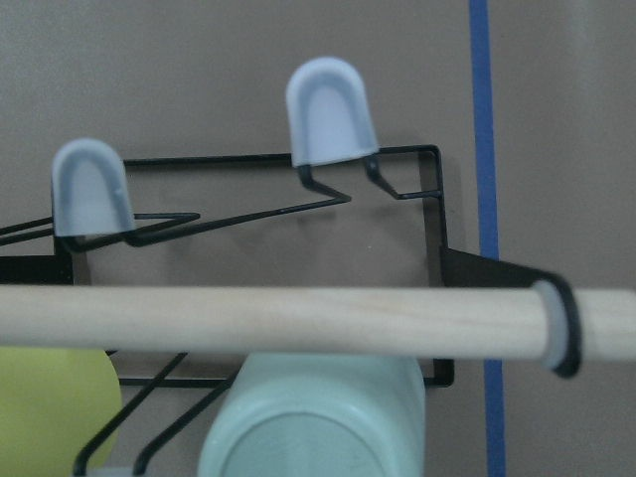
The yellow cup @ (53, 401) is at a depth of 6.5 in.
